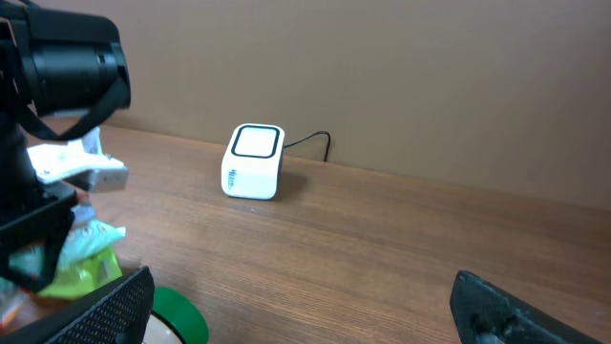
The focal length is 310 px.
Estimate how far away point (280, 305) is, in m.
0.315
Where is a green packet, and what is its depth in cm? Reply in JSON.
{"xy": [86, 275], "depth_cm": 28.7}
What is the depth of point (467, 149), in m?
0.562
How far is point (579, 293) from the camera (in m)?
0.355
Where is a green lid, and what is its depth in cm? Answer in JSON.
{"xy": [177, 311], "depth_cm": 22.8}
